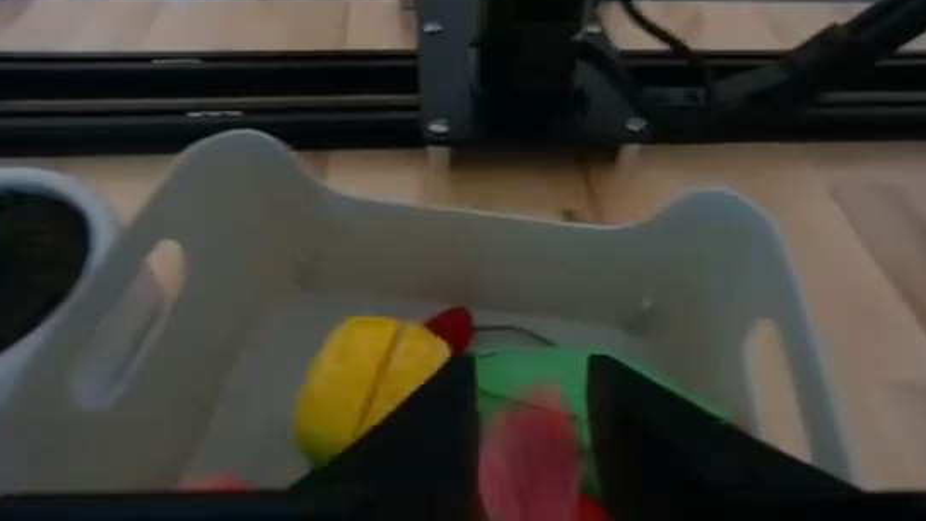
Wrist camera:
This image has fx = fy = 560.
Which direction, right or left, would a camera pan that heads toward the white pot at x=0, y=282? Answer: left
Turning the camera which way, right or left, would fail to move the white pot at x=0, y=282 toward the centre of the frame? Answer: right
